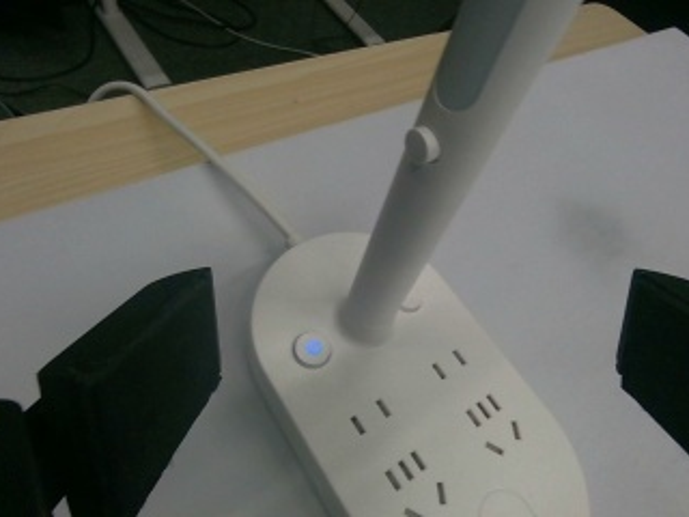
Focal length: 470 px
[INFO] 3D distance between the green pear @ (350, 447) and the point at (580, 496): Not in the image
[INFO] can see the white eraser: False
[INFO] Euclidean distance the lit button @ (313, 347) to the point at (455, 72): 13 cm
